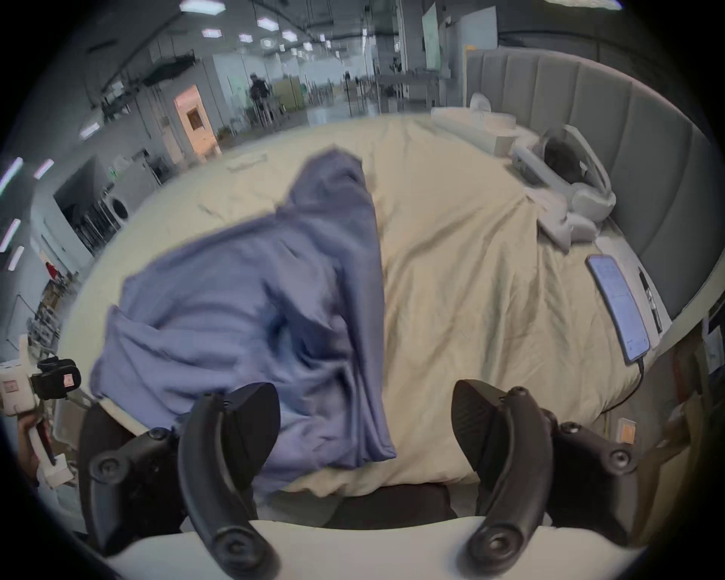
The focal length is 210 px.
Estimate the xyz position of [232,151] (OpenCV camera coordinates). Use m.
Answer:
(-0.636, -0.683, 0.786)

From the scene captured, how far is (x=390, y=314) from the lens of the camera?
0.633 ft

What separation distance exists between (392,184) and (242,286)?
279 mm

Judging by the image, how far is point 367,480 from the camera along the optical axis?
11.5 cm

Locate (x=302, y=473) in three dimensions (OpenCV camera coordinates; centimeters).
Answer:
(-4.4, 13.5, 11.7)

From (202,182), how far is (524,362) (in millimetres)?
936

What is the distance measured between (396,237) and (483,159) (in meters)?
0.36

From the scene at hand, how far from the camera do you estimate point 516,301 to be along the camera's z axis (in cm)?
17.9

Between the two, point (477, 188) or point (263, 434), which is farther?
point (477, 188)

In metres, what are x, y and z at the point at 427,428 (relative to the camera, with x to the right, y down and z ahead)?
(0.048, 0.102, 0.133)

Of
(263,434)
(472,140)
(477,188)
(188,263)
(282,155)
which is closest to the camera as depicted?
(263,434)

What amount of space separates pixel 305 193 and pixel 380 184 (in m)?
0.13

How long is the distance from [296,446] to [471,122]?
717mm

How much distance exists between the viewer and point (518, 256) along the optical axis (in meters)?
0.21

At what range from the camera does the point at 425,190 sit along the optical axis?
1.018ft

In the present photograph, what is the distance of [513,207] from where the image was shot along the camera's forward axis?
0.884 ft

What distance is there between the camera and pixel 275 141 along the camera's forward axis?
2.247 ft

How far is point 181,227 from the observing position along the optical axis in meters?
0.38

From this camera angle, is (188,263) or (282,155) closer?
(188,263)

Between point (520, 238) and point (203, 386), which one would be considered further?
point (520, 238)

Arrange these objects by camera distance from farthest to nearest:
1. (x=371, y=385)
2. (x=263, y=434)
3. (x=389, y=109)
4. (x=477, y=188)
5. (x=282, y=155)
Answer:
(x=389, y=109) > (x=282, y=155) > (x=477, y=188) > (x=371, y=385) > (x=263, y=434)

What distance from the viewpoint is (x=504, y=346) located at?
15.8 centimetres

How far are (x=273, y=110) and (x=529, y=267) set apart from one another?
21.157 feet
